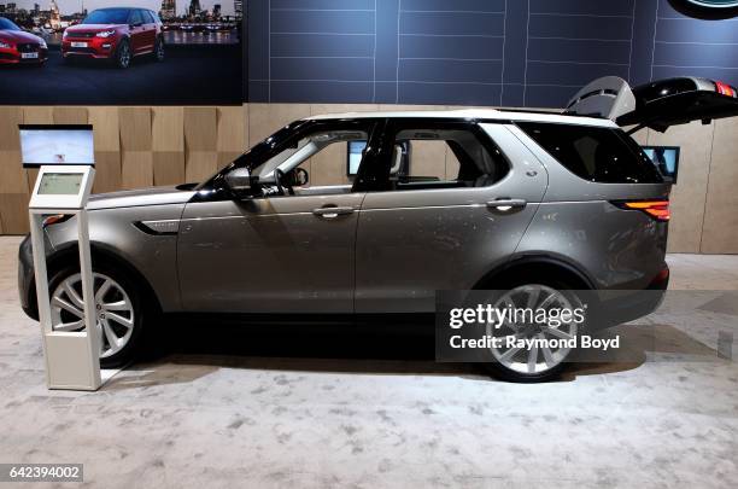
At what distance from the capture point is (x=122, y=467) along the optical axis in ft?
7.41

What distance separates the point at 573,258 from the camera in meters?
3.01

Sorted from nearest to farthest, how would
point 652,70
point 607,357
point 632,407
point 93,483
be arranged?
point 93,483 → point 632,407 → point 607,357 → point 652,70

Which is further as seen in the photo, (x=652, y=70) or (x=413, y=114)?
(x=652, y=70)

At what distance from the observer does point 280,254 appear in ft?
10.1

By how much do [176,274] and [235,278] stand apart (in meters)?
0.35

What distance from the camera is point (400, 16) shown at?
734cm

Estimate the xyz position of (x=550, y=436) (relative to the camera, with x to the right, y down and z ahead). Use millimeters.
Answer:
(894, 945, 2588)

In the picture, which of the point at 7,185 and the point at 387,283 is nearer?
the point at 387,283

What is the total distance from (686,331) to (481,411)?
2436 mm

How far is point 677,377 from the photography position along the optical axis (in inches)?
132

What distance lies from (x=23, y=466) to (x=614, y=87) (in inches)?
170

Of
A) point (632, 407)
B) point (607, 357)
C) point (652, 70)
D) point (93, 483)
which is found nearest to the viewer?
point (93, 483)

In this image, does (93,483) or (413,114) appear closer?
(93,483)

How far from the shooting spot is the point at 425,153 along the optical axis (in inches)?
298

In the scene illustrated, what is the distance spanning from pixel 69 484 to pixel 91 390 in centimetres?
88

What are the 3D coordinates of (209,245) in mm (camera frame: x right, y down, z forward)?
(-937, 7, 3082)

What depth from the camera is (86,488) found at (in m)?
2.12

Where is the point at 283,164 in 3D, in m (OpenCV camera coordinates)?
(-0.59, -0.55, 3.63)

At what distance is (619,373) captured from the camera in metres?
3.39

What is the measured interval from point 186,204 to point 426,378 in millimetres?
1795

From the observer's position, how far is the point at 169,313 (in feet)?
10.4

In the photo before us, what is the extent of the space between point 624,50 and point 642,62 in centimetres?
31
